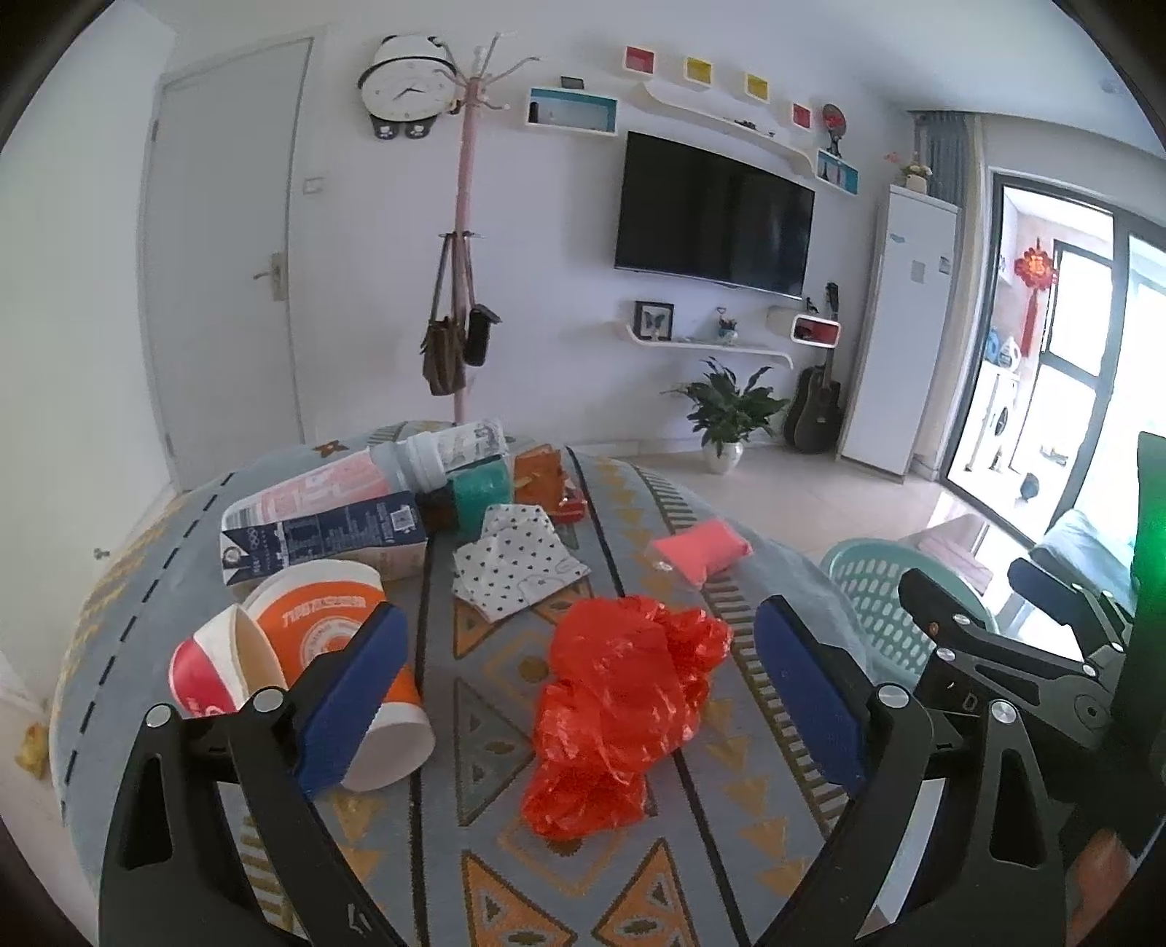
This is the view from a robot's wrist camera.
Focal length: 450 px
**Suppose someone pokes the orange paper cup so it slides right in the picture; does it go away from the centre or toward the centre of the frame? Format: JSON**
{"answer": "toward the centre"}

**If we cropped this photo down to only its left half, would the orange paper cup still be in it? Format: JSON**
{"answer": "yes"}

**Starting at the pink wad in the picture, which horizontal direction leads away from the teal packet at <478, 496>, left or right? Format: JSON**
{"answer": "right"}

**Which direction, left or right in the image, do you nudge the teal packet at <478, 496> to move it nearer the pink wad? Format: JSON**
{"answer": "right"}

